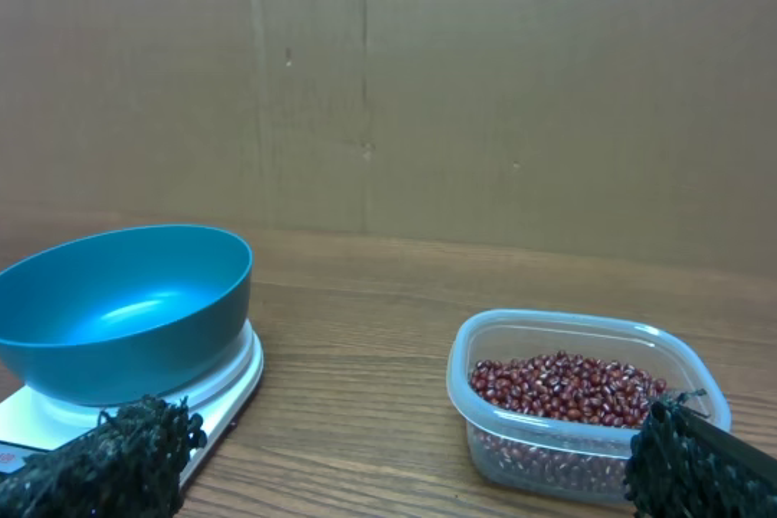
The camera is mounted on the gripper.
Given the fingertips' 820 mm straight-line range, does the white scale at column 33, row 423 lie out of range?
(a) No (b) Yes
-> (a) No
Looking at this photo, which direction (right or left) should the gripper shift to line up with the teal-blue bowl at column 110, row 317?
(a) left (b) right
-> (a) left
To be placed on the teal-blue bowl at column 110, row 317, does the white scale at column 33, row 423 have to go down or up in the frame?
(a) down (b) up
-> (b) up
